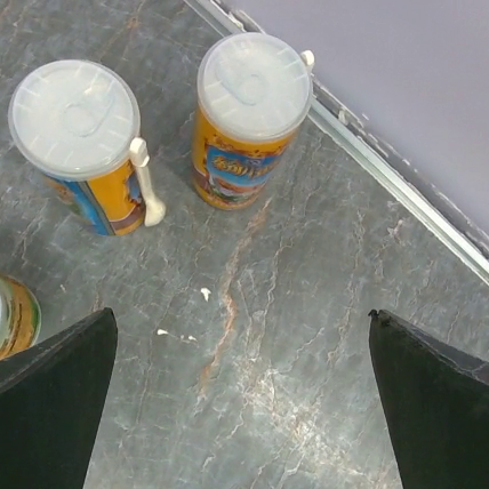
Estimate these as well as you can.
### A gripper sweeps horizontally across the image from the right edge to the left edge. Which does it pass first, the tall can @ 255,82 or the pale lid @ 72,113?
The tall can

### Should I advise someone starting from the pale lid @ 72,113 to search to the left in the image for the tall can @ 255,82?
No

